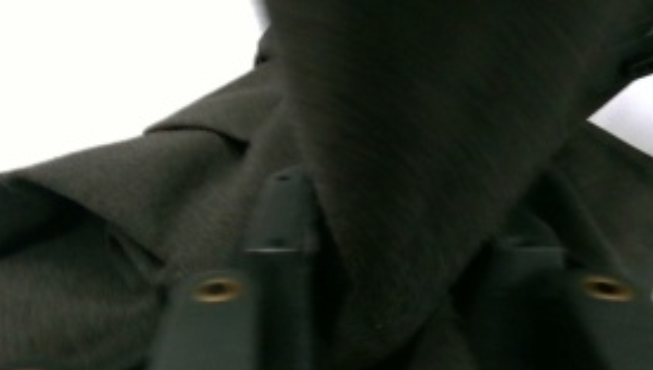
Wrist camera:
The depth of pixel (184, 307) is 7 centimetres.
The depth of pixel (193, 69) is 31 centimetres.
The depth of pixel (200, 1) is 36 centimetres.
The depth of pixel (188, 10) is 35 centimetres.
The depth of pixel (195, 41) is 33 centimetres.
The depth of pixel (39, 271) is 15 centimetres.
